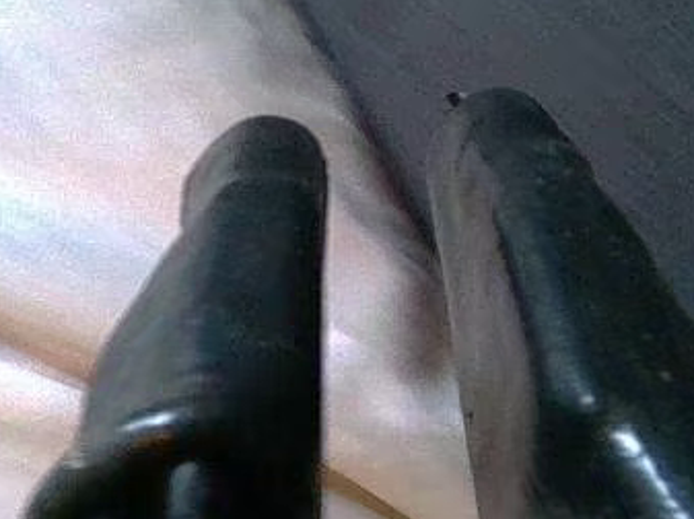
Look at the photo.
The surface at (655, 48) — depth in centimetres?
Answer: 16.9cm
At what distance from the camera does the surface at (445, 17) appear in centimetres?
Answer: 23.3cm
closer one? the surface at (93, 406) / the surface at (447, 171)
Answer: The surface at (93, 406)
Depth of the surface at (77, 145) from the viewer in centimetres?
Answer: 22.9cm
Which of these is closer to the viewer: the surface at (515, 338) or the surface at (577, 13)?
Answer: The surface at (515, 338)
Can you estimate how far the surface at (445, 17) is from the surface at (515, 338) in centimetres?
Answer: 18.6cm
